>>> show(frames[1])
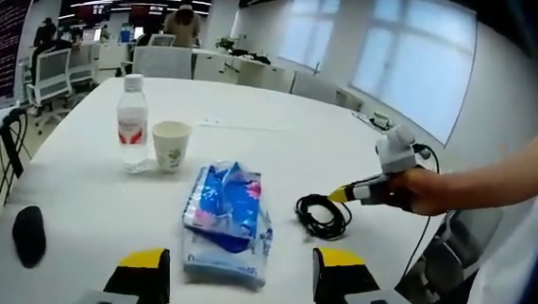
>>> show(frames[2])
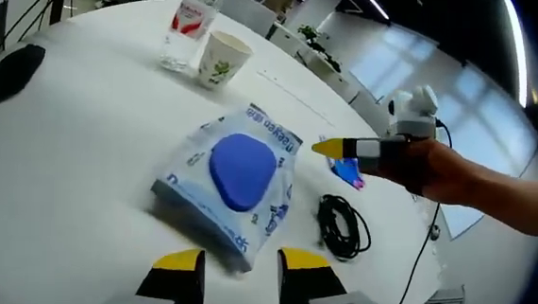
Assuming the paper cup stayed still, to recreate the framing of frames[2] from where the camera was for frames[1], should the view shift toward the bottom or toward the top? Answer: toward the bottom
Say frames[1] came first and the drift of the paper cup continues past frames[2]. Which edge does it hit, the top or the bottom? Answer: the top
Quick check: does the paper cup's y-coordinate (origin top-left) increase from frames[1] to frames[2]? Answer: no
